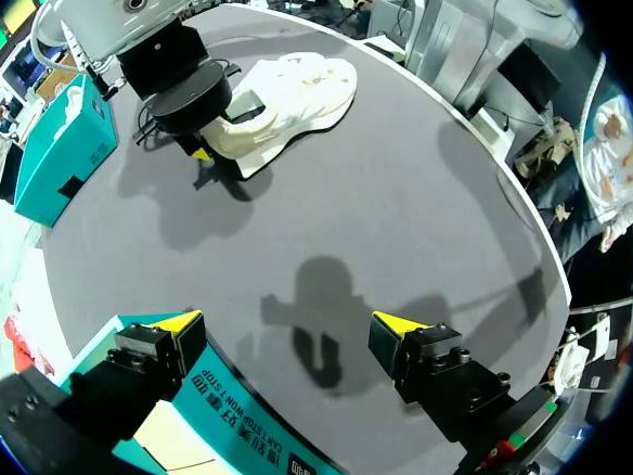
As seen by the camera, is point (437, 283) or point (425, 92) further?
point (425, 92)

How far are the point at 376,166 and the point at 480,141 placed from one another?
290 millimetres

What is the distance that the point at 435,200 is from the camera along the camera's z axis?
1.075 ft

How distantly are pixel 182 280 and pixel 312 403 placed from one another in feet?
0.814

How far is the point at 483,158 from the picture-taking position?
1.189ft

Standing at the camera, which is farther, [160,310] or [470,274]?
[470,274]

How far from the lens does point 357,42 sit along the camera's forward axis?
0.440m

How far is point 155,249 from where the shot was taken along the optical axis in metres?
0.286

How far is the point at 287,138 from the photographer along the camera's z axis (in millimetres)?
318

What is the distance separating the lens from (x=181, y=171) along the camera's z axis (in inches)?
12.57

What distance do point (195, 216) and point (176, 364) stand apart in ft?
0.909

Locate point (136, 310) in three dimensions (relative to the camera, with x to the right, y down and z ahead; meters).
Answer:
(-0.276, 0.117, 0.261)

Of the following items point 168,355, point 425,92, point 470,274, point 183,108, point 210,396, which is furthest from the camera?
point 425,92

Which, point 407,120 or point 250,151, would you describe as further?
point 407,120

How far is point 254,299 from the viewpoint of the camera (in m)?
0.280

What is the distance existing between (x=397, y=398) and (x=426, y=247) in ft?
0.732

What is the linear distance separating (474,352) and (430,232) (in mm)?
215

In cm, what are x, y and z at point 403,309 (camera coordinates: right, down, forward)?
(11.9, 9.7, 28.5)

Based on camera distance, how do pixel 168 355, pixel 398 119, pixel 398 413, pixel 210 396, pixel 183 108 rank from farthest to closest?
1. pixel 398 119
2. pixel 398 413
3. pixel 210 396
4. pixel 183 108
5. pixel 168 355

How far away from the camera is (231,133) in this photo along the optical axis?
244 millimetres

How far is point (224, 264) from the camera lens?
0.289 meters

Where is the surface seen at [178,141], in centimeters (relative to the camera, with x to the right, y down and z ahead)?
(-16.1, -11.3, 21.7)

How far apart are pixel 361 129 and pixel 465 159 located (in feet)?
0.703
